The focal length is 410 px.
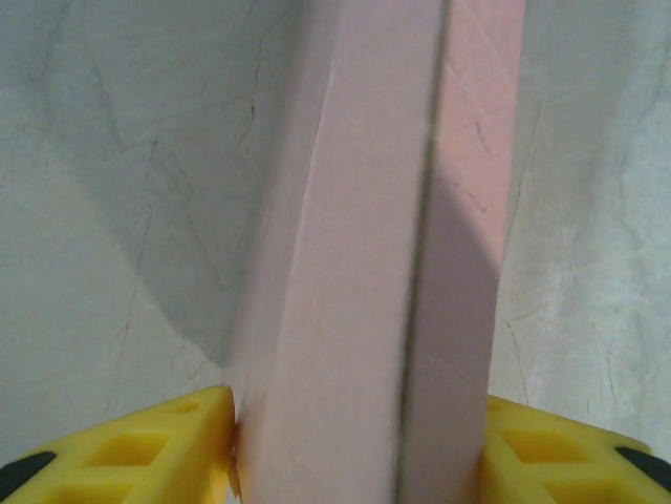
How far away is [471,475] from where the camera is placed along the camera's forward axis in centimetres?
6.1

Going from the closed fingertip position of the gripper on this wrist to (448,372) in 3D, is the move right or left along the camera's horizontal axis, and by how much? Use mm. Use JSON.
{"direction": "right", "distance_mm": 16}

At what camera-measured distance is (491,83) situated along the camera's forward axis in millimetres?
66

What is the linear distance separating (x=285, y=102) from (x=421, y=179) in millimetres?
174

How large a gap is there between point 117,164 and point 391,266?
0.656ft

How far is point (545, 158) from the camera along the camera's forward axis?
0.675 feet

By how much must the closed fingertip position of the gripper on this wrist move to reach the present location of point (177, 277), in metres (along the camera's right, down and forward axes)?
(-0.074, -0.023, 0.105)

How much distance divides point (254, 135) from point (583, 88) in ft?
0.574

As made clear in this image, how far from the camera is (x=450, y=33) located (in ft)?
0.220

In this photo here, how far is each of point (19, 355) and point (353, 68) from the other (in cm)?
21.0

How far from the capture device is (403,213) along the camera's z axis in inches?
2.44

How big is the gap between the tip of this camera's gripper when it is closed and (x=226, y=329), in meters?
0.109

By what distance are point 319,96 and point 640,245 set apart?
198 millimetres

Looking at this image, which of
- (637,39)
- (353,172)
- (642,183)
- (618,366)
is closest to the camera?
(353,172)

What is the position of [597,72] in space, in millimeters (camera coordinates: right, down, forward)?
(142, -96, 217)

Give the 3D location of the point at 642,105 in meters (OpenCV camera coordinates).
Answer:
(0.162, -0.077, 0.211)

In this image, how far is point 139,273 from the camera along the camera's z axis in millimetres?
198

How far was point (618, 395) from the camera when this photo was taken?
177 millimetres

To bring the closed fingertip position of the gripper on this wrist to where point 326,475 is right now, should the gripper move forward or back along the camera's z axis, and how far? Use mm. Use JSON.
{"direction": "back", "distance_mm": 38}

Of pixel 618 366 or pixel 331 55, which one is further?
pixel 618 366

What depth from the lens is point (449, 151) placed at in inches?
2.53

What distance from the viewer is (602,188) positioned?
0.659 ft

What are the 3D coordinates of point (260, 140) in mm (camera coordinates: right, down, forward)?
(-36, -59, 214)

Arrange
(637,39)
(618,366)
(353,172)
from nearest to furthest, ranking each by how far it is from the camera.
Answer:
(353,172) < (618,366) < (637,39)

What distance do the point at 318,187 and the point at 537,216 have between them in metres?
0.171

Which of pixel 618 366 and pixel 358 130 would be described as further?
pixel 618 366

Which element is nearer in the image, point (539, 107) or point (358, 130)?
point (358, 130)
